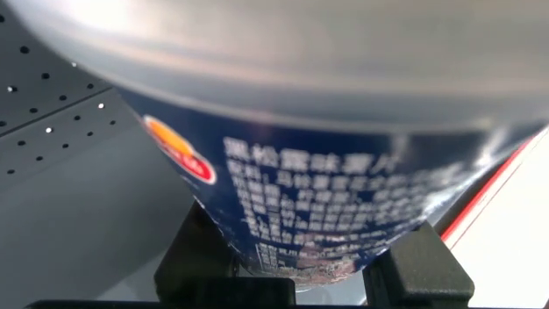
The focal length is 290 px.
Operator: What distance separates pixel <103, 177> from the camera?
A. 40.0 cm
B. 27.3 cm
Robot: B. 27.3 cm
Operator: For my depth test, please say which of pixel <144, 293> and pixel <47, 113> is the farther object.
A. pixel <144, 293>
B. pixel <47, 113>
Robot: B. pixel <47, 113>
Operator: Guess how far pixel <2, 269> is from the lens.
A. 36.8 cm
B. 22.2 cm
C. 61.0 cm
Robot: B. 22.2 cm
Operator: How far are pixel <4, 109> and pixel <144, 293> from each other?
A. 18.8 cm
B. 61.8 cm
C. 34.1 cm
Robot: A. 18.8 cm
